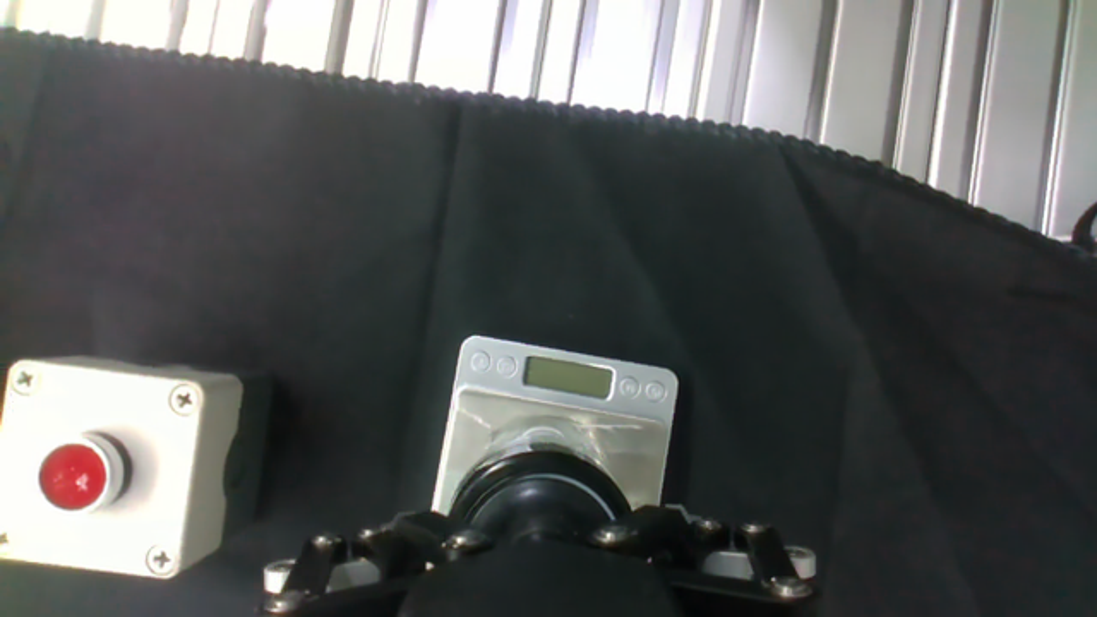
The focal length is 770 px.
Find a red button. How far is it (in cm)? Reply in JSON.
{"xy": [74, 468], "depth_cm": 27.8}
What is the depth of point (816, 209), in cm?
38.3
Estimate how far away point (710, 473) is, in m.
0.378
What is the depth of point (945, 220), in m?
0.384
